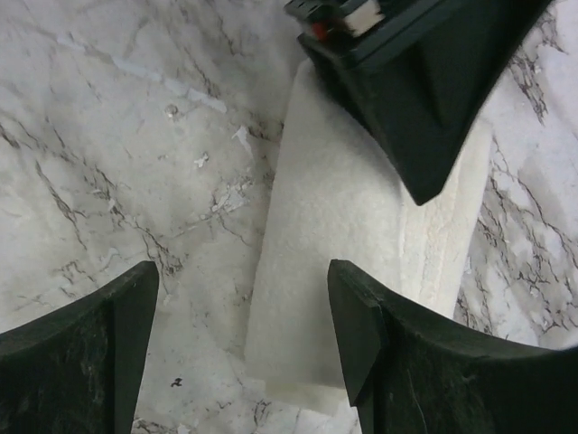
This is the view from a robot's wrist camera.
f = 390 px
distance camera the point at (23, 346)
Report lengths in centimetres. 6.8
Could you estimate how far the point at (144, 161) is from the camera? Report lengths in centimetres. 19.5
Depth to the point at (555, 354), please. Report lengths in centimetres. 4.4
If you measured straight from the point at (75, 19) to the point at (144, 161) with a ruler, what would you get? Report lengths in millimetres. 79
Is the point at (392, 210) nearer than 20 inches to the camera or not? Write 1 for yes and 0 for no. 1
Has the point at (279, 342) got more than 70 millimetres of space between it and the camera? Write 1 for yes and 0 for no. 1
